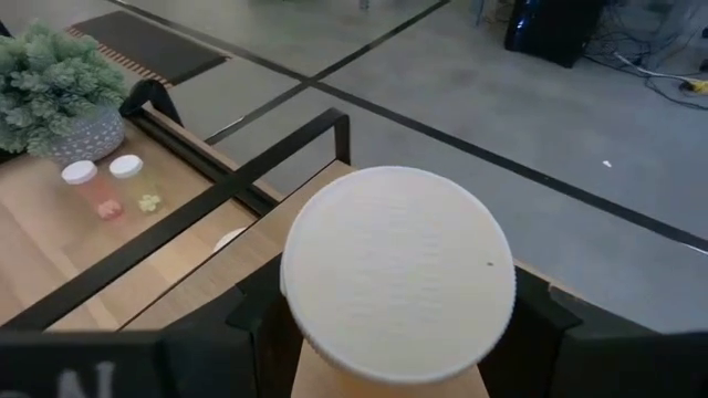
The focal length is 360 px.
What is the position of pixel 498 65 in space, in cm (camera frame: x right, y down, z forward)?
(90.4, -83.2, 222.2)

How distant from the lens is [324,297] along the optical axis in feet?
0.23

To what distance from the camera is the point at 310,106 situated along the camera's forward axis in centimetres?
200.0

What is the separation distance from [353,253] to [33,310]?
11.1 cm

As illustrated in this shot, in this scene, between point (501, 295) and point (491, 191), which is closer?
point (501, 295)

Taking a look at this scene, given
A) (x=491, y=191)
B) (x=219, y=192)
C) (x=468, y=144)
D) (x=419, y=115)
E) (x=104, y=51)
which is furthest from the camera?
(x=104, y=51)

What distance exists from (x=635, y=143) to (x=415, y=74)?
119.1 cm

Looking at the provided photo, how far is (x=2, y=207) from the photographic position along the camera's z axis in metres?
0.39

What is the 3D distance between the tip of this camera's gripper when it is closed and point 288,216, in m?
0.08

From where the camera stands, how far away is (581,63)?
220.3 cm

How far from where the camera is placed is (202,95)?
212.4cm

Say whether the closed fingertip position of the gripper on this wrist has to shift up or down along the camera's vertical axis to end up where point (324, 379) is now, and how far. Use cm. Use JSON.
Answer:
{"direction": "down", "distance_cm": 4.4}

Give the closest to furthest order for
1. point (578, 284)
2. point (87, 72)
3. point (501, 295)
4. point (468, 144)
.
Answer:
point (501, 295)
point (87, 72)
point (578, 284)
point (468, 144)

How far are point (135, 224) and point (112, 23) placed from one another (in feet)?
11.09

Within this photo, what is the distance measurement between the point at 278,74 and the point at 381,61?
2.187 ft

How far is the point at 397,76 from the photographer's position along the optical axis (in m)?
2.18

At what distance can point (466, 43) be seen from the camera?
8.013 ft

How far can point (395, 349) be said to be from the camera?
0.222ft

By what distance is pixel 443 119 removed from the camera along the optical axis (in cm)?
185.7

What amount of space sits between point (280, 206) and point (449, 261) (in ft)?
0.39

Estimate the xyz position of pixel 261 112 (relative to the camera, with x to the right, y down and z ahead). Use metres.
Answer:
(-0.506, -0.480, 1.978)

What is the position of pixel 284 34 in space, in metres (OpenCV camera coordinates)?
(-0.510, -1.225, 2.660)

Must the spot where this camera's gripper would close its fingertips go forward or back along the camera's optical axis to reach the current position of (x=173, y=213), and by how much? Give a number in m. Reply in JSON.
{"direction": "forward", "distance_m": 0.029}

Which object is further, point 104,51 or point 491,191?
point 104,51

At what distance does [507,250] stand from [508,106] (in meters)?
2.06

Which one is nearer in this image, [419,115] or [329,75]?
[419,115]

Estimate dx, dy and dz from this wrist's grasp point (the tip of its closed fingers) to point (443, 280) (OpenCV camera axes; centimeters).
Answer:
(0.8, -0.2, -3.5)
